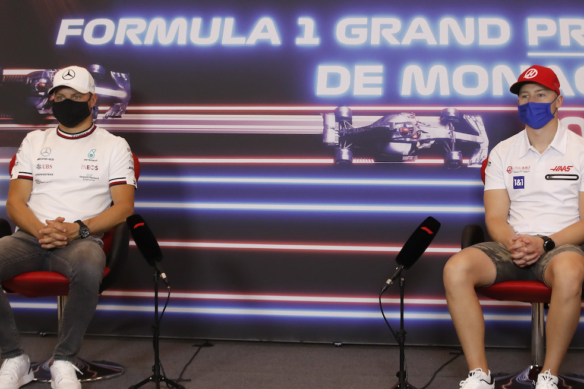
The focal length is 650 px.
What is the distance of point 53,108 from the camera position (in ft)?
10.6

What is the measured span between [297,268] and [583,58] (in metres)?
2.05

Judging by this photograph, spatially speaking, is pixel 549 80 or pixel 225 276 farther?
pixel 225 276

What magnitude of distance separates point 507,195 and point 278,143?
1417 mm

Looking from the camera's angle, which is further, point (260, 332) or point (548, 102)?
point (260, 332)

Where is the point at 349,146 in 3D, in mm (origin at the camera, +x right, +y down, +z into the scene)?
(336, -279, 3822)

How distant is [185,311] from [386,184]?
143cm

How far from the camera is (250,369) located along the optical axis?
3264mm

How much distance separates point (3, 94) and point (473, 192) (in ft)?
9.66

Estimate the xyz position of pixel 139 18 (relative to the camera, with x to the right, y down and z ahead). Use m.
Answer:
(-0.93, -1.07, 4.03)

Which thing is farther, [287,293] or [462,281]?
[287,293]

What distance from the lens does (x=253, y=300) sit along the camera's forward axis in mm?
3892

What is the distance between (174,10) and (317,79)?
0.98 metres

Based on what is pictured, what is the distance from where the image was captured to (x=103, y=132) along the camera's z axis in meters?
3.33

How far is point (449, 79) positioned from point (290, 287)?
1541mm

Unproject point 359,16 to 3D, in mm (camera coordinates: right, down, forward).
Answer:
(401, -1052, 3866)

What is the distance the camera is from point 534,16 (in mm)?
3775

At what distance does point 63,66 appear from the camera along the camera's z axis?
4.09m

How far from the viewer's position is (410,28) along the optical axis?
151 inches

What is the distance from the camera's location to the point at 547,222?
9.52 ft

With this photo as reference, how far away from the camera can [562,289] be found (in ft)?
8.53
